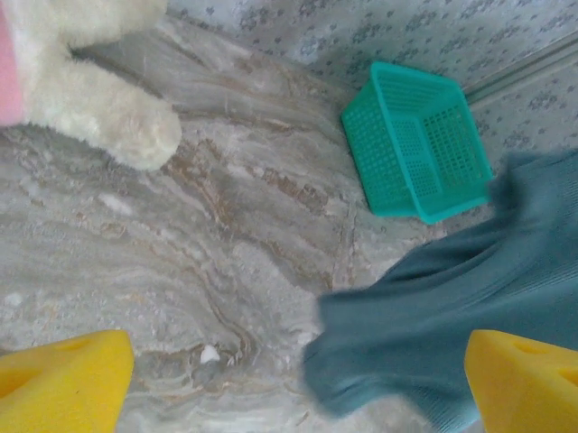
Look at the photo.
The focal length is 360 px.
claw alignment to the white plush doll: Left by 184 mm, then up by 40 mm
